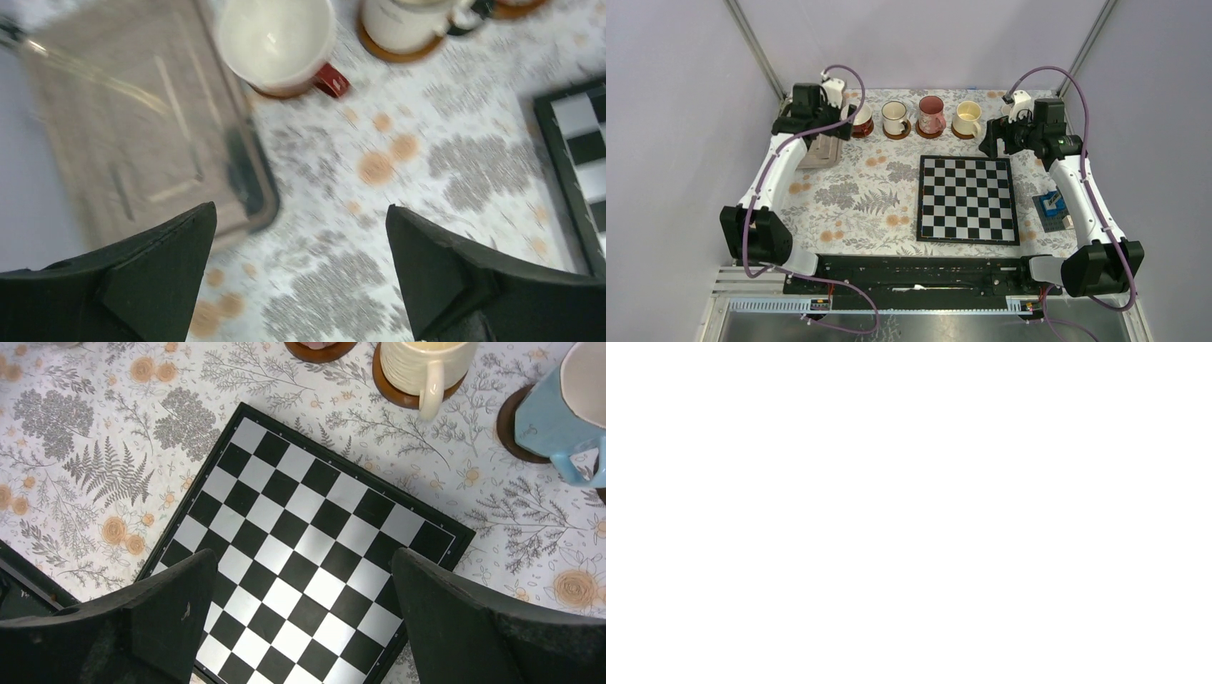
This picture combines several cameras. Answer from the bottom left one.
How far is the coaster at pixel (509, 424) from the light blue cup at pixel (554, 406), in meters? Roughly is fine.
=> 0.09 m
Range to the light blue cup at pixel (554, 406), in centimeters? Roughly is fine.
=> 25 cm
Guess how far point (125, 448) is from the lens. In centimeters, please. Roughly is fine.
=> 44 cm
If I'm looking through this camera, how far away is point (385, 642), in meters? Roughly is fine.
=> 0.33 m
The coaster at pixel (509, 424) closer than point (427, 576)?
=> no
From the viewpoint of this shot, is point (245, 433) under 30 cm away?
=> no
